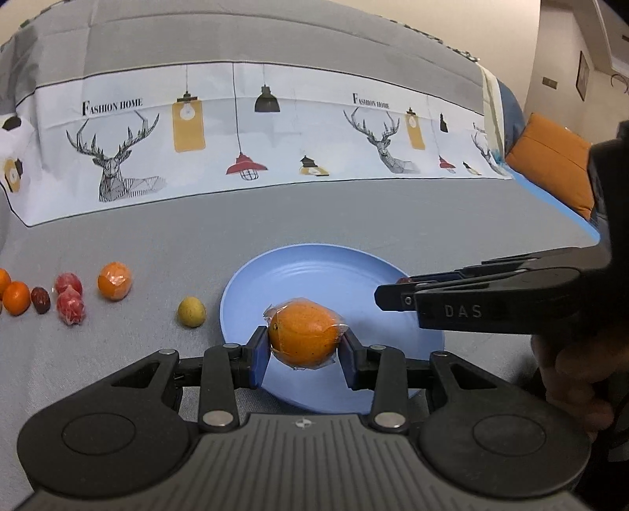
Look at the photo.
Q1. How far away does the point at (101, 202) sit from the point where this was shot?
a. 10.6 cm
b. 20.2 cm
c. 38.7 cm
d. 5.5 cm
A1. c.

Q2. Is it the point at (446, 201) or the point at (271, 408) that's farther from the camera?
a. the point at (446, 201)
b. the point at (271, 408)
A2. a.

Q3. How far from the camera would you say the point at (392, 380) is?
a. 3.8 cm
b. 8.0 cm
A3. b.

